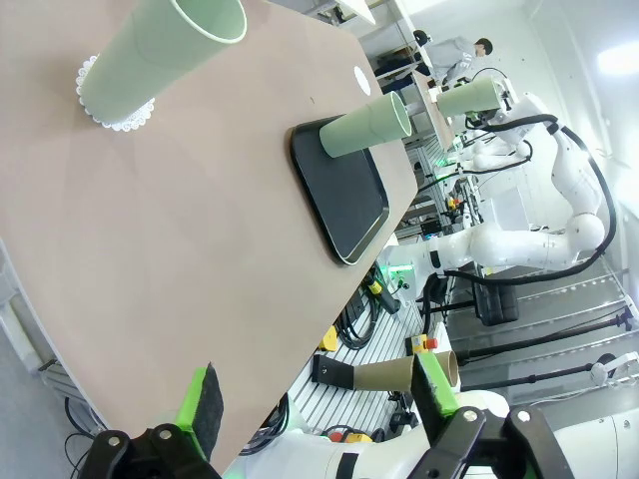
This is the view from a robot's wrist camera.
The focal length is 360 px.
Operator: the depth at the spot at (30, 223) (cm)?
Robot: 22.2 centimetres
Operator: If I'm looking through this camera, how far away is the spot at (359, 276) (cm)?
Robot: 67.8 centimetres
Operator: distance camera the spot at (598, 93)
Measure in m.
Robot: 2.777 metres
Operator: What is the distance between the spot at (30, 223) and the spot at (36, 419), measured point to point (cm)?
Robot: 99.0 centimetres
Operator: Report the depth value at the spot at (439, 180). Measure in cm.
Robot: 237.2 centimetres
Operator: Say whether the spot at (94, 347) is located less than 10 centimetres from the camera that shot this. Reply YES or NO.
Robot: NO
